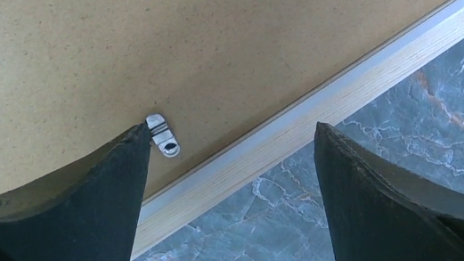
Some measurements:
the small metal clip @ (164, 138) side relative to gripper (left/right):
Left.
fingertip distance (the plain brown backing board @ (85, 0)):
7 cm.
